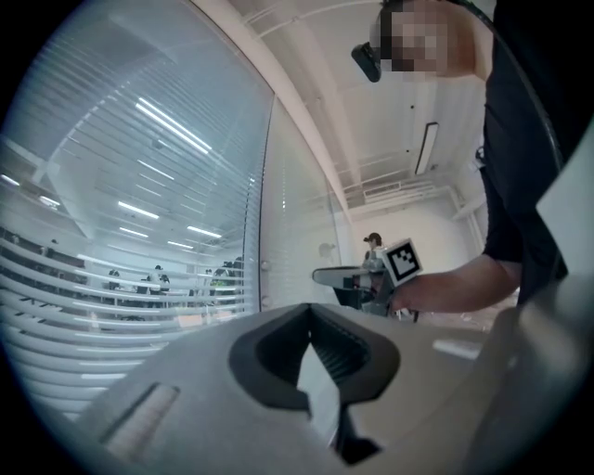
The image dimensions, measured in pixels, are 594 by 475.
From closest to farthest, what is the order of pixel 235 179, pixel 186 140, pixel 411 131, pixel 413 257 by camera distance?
pixel 413 257 < pixel 186 140 < pixel 235 179 < pixel 411 131

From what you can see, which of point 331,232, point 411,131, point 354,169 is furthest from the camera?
point 354,169

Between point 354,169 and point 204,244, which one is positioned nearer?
point 204,244

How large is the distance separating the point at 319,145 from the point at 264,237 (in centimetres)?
180.1

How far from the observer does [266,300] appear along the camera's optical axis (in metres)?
0.386

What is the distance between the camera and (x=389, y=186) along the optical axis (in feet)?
9.332

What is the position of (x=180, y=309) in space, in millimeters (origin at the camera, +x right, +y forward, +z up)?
(-218, 194, -137)

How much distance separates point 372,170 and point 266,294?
320.1 cm

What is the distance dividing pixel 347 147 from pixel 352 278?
8.762 feet

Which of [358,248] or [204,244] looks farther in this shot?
[358,248]

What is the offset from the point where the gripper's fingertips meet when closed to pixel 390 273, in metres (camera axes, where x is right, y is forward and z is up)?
(0.135, 0.084, -0.007)

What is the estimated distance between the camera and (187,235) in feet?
0.787

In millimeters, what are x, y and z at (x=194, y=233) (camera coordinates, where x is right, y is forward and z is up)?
(-220, 256, 3)

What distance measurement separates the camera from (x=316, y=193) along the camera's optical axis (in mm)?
1083

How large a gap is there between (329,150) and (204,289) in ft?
8.893

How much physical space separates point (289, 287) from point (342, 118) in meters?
2.392

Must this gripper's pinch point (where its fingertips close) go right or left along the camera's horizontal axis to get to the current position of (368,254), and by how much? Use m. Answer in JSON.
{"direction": "right", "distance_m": 0.130}

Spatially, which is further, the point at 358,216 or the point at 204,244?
the point at 358,216

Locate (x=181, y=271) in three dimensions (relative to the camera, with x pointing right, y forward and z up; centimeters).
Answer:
(-22.3, 21.6, -6.9)

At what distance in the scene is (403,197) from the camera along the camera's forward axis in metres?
2.632

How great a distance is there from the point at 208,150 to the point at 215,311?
0.401 meters

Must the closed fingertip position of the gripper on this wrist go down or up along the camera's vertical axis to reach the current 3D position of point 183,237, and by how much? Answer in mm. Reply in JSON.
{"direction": "up", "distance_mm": 47}

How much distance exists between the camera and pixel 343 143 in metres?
2.118

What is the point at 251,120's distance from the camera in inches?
19.23

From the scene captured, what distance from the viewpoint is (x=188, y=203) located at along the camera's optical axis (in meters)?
0.252

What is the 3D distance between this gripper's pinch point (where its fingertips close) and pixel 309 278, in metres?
0.582

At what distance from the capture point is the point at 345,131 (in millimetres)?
1904
